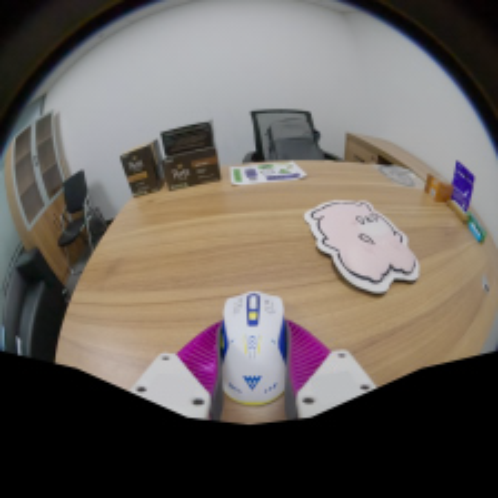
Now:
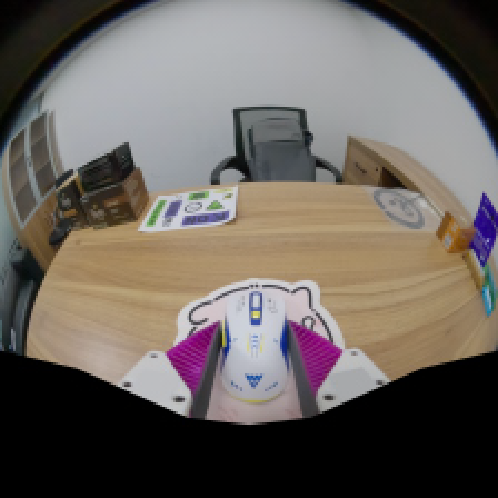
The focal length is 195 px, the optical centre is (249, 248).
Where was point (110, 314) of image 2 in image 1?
[239, 228]
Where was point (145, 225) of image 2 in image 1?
[234, 181]
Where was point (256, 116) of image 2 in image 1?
[272, 118]
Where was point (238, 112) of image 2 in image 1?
[255, 114]
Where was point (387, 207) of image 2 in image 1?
[389, 175]
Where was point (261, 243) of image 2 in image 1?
[327, 187]
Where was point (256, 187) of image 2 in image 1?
[304, 163]
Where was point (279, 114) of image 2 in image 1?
[289, 116]
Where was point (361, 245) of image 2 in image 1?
[381, 190]
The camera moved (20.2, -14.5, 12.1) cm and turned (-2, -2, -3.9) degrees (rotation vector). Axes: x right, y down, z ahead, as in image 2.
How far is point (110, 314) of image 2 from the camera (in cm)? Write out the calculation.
In image 1: (239, 228)
Lens distortion: too large to triangulate
Depth ≈ 21.8 cm
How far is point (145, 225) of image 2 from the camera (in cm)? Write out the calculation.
In image 1: (234, 181)
Lens distortion: too large to triangulate
Depth ≈ 35.8 cm
